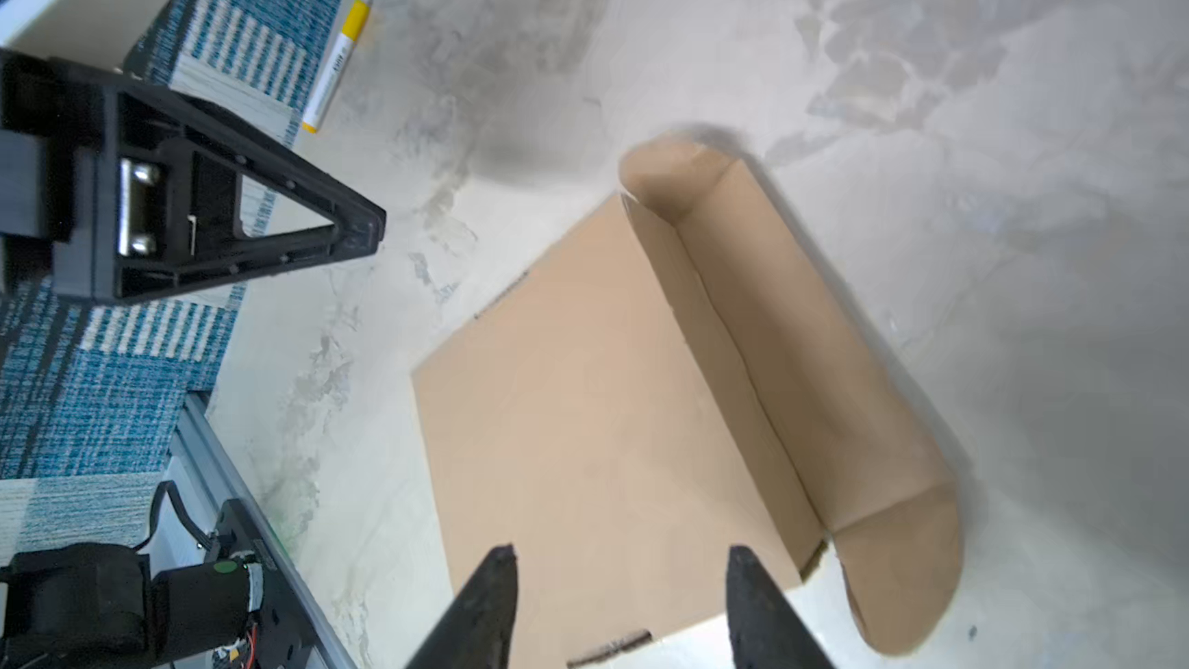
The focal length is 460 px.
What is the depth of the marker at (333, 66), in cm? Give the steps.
Real size ≈ 13.9 cm
Edge pixels: (306, 130), (362, 2)
Apparent size = √((362 − 306)² + (130 − 2)²) = 140 px
Distance from the camera = focal length × real size / apparent size = 460 × 13.9 / 140 = 45.7 cm
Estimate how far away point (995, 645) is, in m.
0.149
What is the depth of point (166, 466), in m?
0.592
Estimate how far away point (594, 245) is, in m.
0.199
